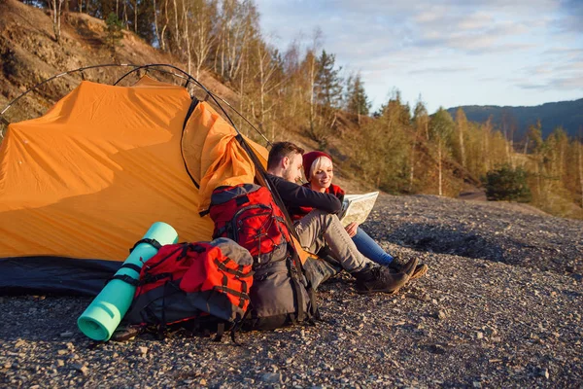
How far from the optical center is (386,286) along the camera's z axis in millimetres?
4914

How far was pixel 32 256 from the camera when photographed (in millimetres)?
4969

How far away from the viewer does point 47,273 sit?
493cm

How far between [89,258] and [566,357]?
4435 mm

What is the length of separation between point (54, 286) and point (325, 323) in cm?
274

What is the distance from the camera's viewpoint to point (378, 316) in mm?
4441

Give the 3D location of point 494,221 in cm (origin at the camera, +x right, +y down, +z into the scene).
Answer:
(477, 63, 1138)

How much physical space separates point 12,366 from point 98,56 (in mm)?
29412

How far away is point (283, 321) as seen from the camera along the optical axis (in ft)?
12.8

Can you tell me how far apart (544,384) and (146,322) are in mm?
2925

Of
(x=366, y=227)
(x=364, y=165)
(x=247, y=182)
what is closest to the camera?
(x=247, y=182)

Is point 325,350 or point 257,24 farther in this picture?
point 257,24

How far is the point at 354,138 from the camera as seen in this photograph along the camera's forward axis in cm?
3453

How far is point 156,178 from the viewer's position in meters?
5.20

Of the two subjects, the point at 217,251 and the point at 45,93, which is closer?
the point at 217,251

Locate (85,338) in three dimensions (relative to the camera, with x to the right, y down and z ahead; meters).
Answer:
(-1.60, 1.12, 3.76)

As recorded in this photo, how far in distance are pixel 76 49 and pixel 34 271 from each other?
2639 centimetres

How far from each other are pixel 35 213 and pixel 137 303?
78.3 inches

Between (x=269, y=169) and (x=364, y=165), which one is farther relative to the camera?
(x=364, y=165)

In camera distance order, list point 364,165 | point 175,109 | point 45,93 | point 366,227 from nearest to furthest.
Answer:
1. point 175,109
2. point 366,227
3. point 45,93
4. point 364,165

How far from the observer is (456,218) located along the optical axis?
11.5 m

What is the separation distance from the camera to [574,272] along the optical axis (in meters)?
7.39

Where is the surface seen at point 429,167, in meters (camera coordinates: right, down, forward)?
(13.01, -2.51, 45.47)
